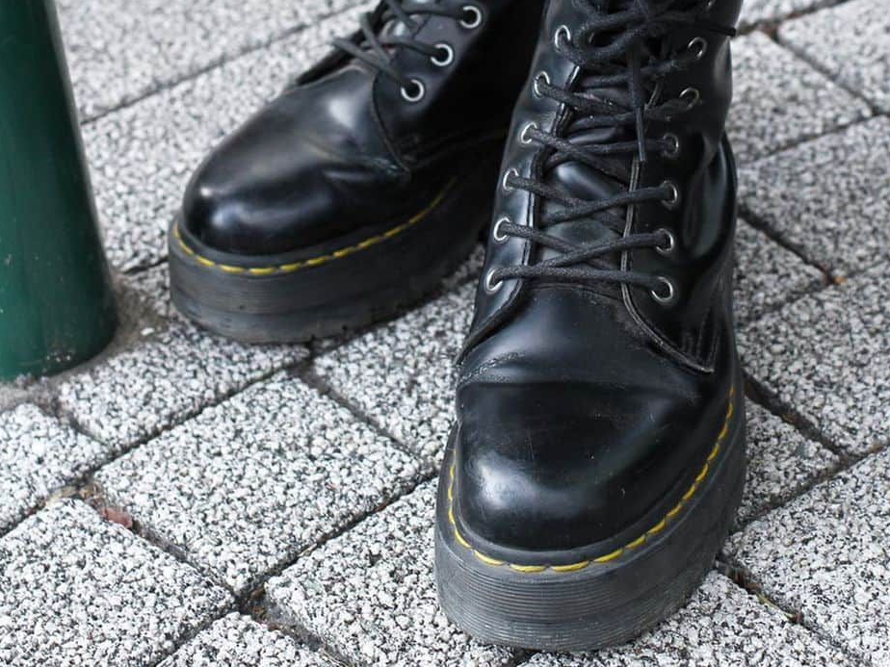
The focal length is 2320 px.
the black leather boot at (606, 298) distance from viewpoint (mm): 896
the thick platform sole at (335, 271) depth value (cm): 101
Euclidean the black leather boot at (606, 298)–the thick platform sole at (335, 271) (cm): 16
